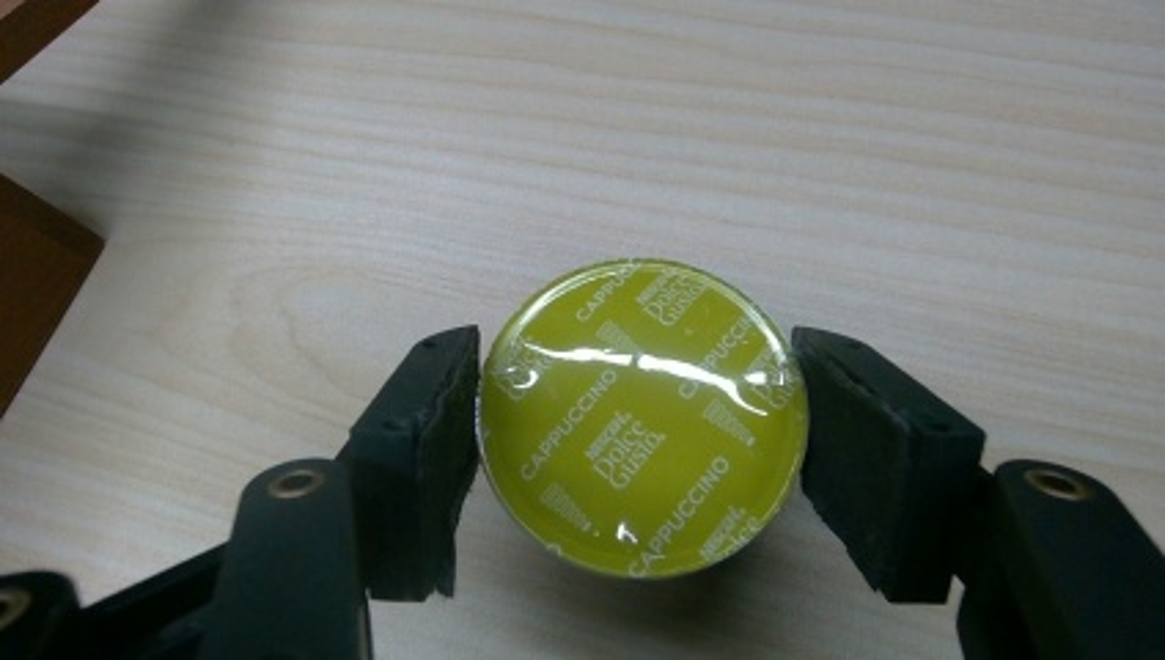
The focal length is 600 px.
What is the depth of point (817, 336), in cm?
8.7
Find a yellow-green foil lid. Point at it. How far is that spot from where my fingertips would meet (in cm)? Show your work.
Where the fingertips would meet: at (628, 364), depth: about 11.2 cm
Yellow-green foil lid: at (644, 408), depth: about 8.1 cm
Forward = object depth - fingertip depth = 8.1 - 11.2 = -3.1 cm
Right of the fingertips: about 0.0 cm
Down from the fingertips: about 0.4 cm
Distance = sqrt(forward^2 + right^2 + down^2) = sqrt((-3.1)^2 + 0.0^2 + 0.4^2) = 3.1 cm
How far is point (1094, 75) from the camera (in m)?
0.156
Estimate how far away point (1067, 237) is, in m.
0.140
